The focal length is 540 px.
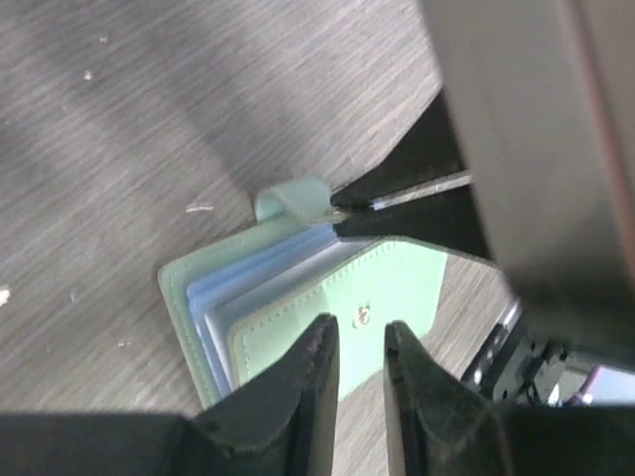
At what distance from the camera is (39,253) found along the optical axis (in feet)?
0.501

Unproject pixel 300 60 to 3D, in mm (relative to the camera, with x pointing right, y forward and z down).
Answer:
(-6, 202, -66)

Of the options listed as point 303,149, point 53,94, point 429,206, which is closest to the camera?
point 429,206

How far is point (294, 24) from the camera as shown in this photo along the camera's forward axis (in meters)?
0.198

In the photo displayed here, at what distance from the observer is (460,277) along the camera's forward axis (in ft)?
0.937

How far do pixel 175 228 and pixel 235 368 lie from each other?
0.163 ft

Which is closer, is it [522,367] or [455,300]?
[455,300]

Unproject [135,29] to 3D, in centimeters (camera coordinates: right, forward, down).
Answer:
(-5.2, 16.2, -6.1)

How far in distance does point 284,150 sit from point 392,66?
2.73 inches

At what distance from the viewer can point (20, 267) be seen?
0.150 m

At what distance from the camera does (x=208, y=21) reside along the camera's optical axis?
177 millimetres

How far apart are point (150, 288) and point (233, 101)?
6.8 cm

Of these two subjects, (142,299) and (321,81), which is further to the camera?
(321,81)

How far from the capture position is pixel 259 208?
0.647 ft

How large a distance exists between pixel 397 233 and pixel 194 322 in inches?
3.19

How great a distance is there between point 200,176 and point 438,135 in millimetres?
92

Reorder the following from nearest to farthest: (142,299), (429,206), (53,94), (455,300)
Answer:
(429,206)
(53,94)
(142,299)
(455,300)

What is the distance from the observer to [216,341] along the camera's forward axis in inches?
7.12

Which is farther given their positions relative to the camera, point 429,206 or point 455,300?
point 455,300

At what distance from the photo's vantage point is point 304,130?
0.207 meters

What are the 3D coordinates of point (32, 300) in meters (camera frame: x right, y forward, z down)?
(-0.077, 0.153, 0.017)

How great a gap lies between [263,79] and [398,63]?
2.89 inches

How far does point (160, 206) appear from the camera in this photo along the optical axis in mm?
173
